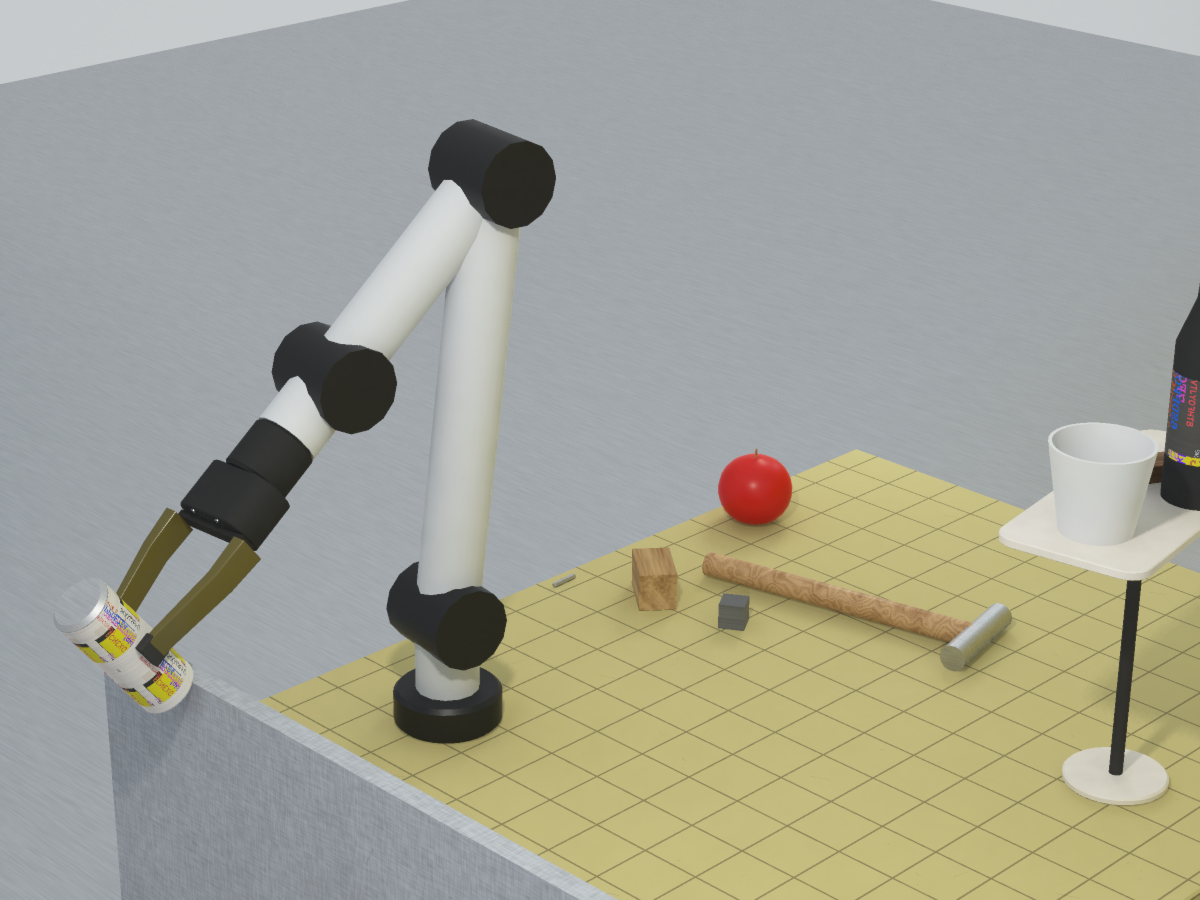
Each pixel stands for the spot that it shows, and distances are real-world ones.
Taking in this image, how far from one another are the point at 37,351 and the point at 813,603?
292.6cm

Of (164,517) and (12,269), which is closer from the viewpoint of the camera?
(164,517)

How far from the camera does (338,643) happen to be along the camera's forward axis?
397.1 cm

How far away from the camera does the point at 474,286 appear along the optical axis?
219.3 centimetres

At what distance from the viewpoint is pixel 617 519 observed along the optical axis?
14.464 feet

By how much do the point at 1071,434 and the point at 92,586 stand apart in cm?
81.3

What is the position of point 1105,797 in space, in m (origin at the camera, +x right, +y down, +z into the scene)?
(0.442, 0.304, 2.226)

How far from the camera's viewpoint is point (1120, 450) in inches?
82.75

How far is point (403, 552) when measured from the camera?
4.280 metres

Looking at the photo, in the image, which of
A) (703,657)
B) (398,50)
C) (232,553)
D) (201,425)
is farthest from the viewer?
(398,50)

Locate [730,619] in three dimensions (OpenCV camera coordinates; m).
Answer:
(0.130, 0.168, 2.530)

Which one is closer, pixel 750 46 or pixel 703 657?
pixel 703 657

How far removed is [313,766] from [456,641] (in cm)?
25.9

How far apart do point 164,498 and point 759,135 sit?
103.50 inches

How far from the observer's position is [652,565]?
2.576 metres

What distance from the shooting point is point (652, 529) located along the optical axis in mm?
4372

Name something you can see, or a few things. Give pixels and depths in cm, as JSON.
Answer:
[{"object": "cup", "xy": [1100, 480], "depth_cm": 203.4}, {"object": "block", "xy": [733, 612], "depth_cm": 252.6}]

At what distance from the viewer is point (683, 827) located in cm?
218.8
